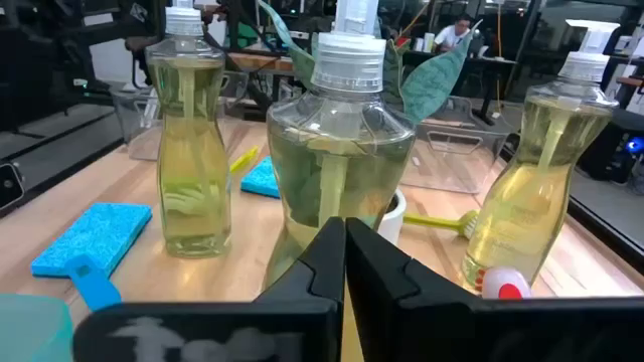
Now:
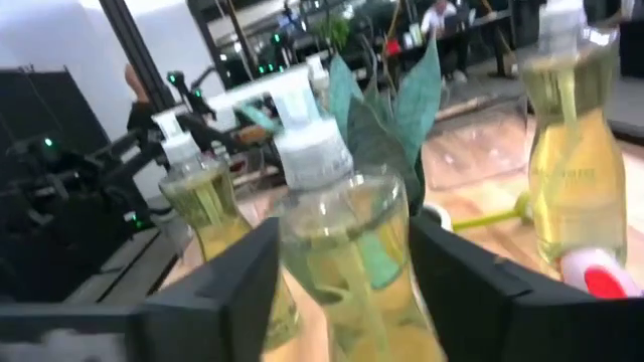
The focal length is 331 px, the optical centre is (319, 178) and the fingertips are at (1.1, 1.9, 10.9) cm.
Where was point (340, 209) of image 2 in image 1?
[350, 123]
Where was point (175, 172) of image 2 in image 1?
[168, 42]
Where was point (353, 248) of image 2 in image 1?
[341, 166]
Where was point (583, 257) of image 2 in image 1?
[504, 275]
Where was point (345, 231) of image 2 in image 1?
[344, 145]
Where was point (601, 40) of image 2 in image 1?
[603, 104]
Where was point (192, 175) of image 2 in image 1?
[184, 54]
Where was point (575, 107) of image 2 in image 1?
[552, 154]
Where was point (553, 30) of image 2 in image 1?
[571, 76]
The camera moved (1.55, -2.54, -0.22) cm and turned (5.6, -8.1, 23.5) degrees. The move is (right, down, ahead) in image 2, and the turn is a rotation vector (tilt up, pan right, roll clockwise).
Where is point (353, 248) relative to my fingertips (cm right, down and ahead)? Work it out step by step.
In image 1: (341, 166)
Lens distortion: small
Without the rotation = (341, 166) rotated by (-5.6, 8.1, -23.5) degrees = (387, 180)
Disparity in y = 180 - 248 = -68 px
Pixels from centre = 180 - 178 = 2 px
Depth = (focal length × move down - pixels from centre × move ahead) / disparity = (331 × (-2.54) - 2 × (-0.22)) / (-68) = (-840.74 - (-0.44)) / (-68) = -840.3 / (-68) = 12.4 cm
Right of the camera = (x - centre x) × depth / focal length = (353 - 319) × 12.4 / 331 = 1.3 cm
Down from the camera = (y - centre y) × depth / focal length = (248 - 178) × 12.4 / 331 = 2.6 cm
Offset = (right, down, depth) - fingertips = (1.3, 2.6, 12.4) - (1.1, 1.9, 10.9) = (0.2, 0.7, 1.5) cm
Between the fingers? maybe
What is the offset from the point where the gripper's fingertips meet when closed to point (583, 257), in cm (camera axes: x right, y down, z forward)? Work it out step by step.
In image 1: (504, 275)
Lens distortion: small
Without the rotation = (504, 275) rotated by (-5.6, 8.1, -23.5) degrees = (610, 218)
Disparity in y = 218 - 257 = -39 px
Pixels from centre = 218 - 178 = 40 px
Depth = (focal length × move down - pixels from centre × move ahead) / disparity = (331 × (-2.54) - 40 × (-0.22)) / (-39) = (-840.74 - (-8.8)) / (-39) = -831.94 / (-39) = 21.3 cm
Right of the camera ≈ 17.2 cm
Down from the camera ≈ 5.2 cm
Offset = (right, down, depth) - fingertips = (17.2, 5.2, 21.3) - (1.1, 1.9, 10.9) = (16.1, 3.3, 10.4) cm
Between the fingers? no
